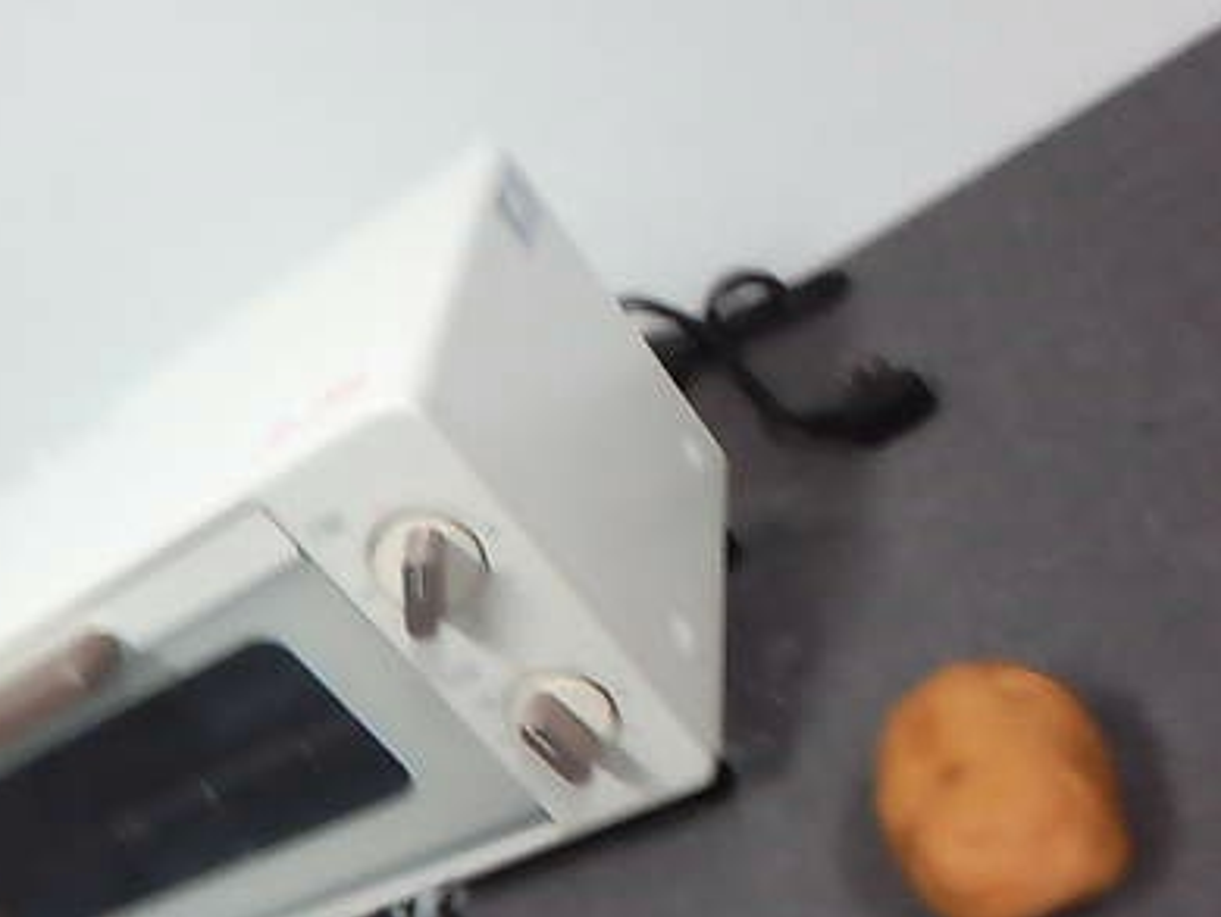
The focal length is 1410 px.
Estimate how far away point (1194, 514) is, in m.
0.465
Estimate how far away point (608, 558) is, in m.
0.468
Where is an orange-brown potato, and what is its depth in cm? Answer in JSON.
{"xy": [997, 783], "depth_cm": 36.9}
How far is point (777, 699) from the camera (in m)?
0.533
